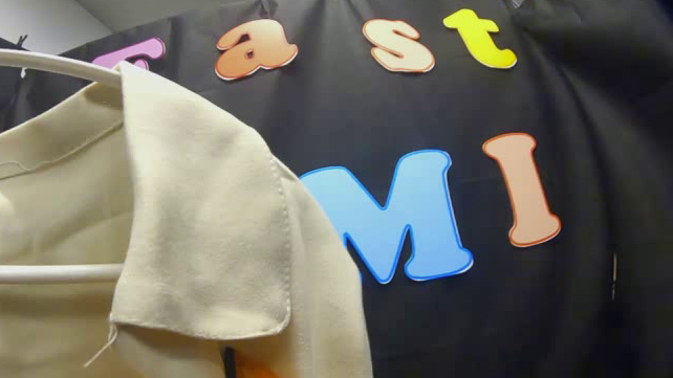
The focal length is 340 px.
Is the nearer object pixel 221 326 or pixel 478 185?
pixel 221 326

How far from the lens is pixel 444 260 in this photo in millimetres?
634

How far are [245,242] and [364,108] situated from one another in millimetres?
700

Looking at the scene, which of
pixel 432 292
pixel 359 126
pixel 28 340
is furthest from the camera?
pixel 359 126

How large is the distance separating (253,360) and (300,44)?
0.888 m

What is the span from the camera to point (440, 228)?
655 millimetres

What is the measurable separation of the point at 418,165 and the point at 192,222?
0.649m

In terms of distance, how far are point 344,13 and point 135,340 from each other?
1021 millimetres

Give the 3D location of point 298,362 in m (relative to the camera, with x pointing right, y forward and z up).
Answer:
(-0.009, 0.109, -0.072)

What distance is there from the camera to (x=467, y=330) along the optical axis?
587 mm

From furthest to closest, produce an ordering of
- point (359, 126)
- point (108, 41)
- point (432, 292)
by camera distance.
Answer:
1. point (108, 41)
2. point (359, 126)
3. point (432, 292)

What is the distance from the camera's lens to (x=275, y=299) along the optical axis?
10.2 centimetres

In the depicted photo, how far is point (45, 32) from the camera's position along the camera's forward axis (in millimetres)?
1395

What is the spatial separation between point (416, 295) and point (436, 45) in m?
0.702

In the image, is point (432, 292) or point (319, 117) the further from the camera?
point (319, 117)

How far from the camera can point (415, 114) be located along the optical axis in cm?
74.7

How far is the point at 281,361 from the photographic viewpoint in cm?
10.7

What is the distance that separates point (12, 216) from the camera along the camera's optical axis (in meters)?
0.085

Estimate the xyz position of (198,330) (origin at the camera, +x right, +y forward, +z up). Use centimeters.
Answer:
(-3.8, 8.5, -4.8)

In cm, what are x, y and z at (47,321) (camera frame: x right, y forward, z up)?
(-11.2, 8.8, -6.3)

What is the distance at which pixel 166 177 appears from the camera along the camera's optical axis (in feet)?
0.307

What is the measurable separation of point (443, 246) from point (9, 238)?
0.666 meters

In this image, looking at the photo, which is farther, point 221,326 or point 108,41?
point 108,41
